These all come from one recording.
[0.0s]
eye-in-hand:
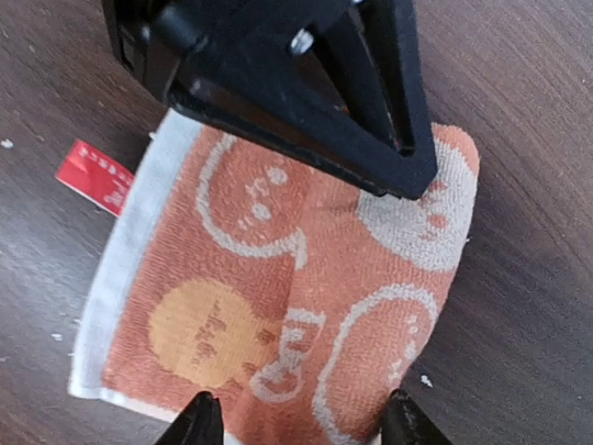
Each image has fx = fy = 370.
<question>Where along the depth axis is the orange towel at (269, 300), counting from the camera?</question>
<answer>134 mm.</answer>
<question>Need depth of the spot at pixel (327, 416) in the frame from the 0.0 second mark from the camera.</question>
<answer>98 mm.</answer>
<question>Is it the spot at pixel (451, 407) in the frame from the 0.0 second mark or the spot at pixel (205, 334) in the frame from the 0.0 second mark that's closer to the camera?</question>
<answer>The spot at pixel (205, 334) in the frame from the 0.0 second mark.</answer>
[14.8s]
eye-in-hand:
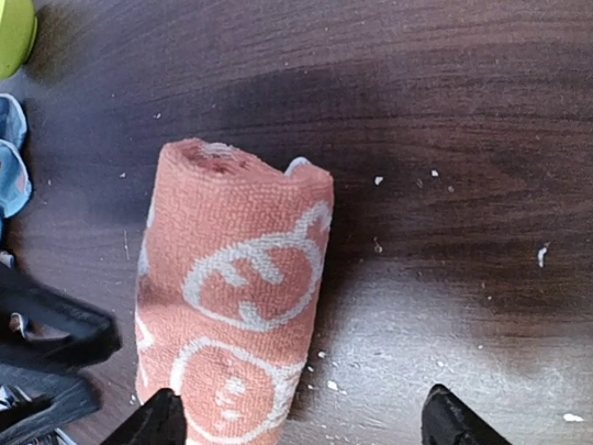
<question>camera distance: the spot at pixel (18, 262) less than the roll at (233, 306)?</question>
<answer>Nope.</answer>
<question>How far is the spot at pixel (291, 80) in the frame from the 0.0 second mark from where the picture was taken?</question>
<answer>70 mm.</answer>
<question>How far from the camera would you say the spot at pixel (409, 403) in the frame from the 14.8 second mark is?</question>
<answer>138 mm.</answer>
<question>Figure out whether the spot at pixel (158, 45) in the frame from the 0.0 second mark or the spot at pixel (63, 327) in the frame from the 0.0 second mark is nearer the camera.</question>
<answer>The spot at pixel (158, 45) in the frame from the 0.0 second mark.</answer>
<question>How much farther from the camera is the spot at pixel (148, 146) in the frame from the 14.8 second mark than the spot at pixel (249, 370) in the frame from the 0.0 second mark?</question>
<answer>70 mm.</answer>
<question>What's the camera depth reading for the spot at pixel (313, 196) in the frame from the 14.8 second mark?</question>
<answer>107 mm.</answer>
